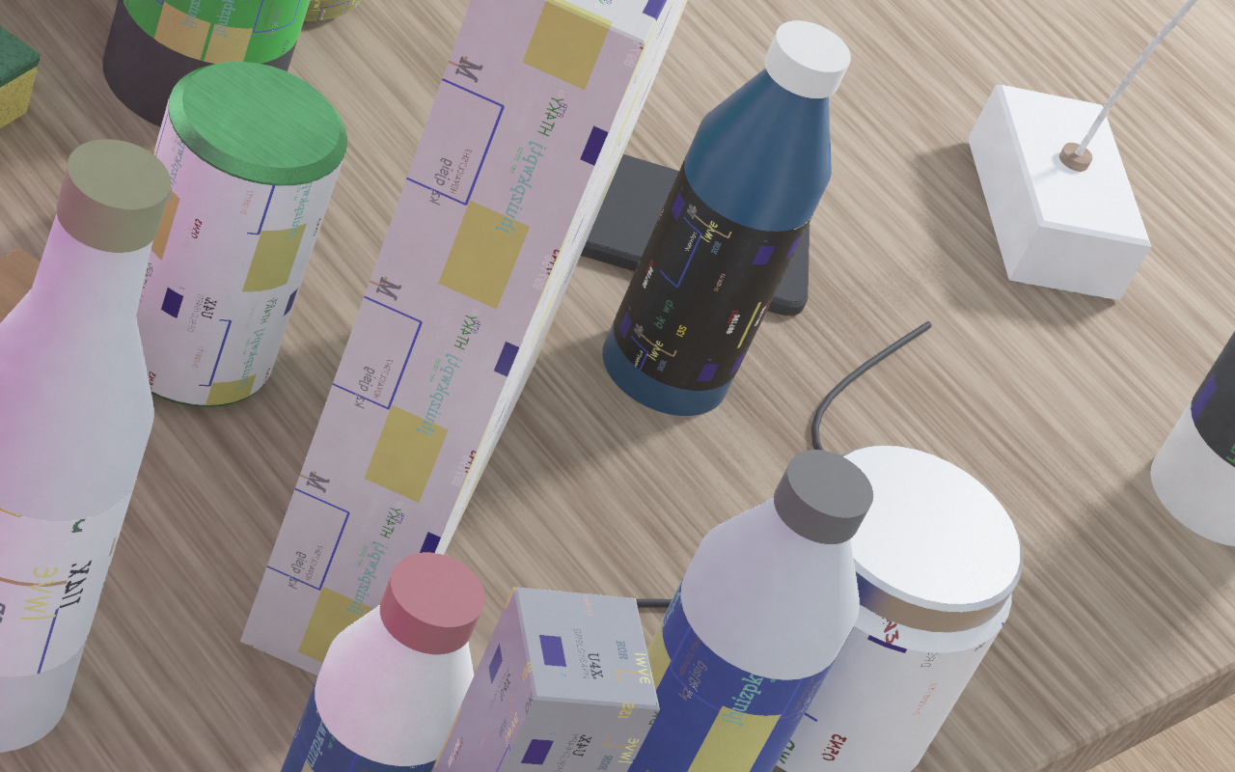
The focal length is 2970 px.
(1) Along the viewing direction, how far away is the point at 208,56 in inches? Answer in JSON.
Solution: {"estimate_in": 47.8}
(2) Camera-to-point at 332,344 range in inches? Answer in JSON.
Solution: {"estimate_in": 46.4}
(3) What's the depth to the can at 233,227 in inches? Answer in JSON.
Solution: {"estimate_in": 41.9}
